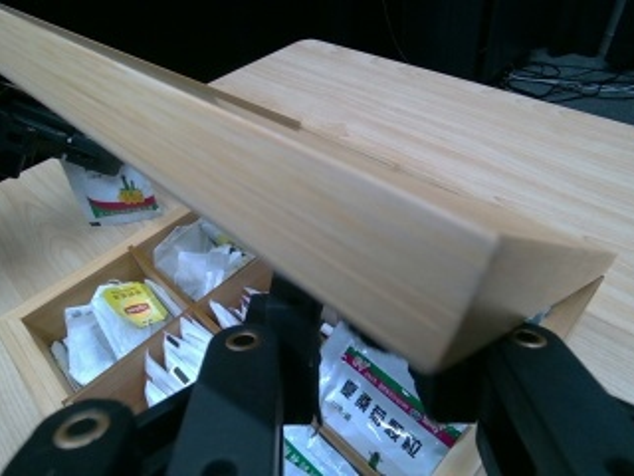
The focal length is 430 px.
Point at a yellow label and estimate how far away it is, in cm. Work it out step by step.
Position in the image: (131, 300)
Edges: (122, 315), (150, 287)
Size in pixels = √((150 − 122)² + (315 − 287)²) = 40 px
True size ≈ 2.4 cm
Distance from the camera = focal length × true size ÷ size in pixels = 430 × 2.4 ÷ 40 = 25.8 cm
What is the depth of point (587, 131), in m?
0.433
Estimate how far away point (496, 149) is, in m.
0.424
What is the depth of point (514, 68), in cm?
220.5
